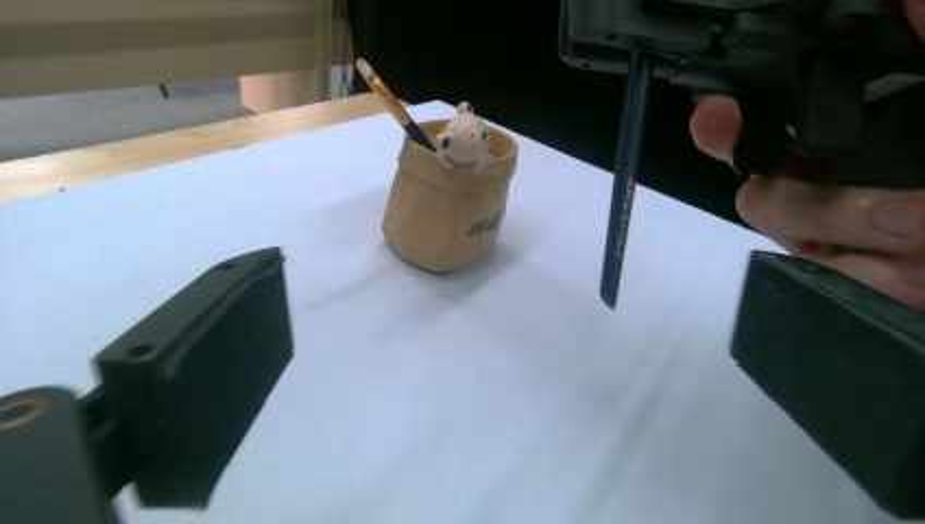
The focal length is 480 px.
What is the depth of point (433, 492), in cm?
19.2
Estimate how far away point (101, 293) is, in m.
0.246
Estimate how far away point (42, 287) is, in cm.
24.3
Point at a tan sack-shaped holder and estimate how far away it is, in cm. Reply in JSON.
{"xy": [448, 201], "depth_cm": 28.0}
